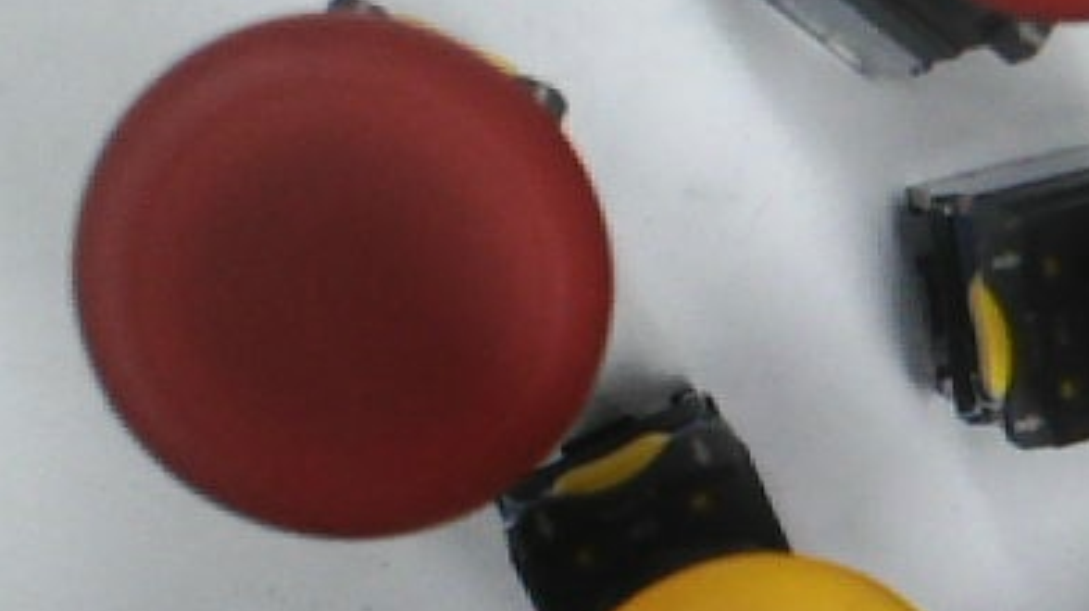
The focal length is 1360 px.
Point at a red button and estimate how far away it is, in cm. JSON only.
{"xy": [345, 276], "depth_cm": 9.8}
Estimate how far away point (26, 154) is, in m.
0.162
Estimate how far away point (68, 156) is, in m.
0.163
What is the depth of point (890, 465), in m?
0.191
